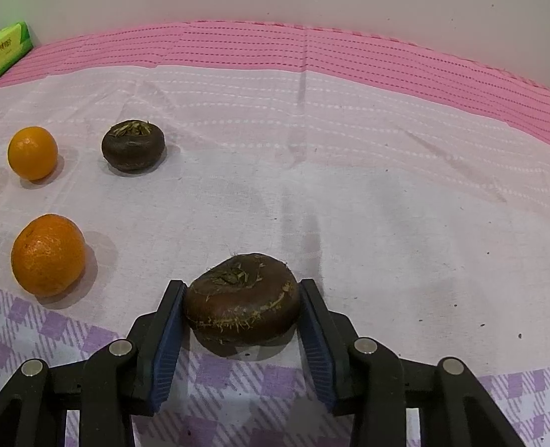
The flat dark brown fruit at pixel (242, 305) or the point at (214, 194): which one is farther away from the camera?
Probably the point at (214, 194).

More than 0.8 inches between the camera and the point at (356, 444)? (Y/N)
Y

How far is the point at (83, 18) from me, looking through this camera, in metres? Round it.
It's 0.32 metres away.

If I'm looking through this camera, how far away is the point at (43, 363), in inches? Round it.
Its depth is about 2 inches.

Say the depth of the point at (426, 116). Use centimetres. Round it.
I'd estimate 23 centimetres.

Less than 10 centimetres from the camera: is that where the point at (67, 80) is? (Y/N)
N

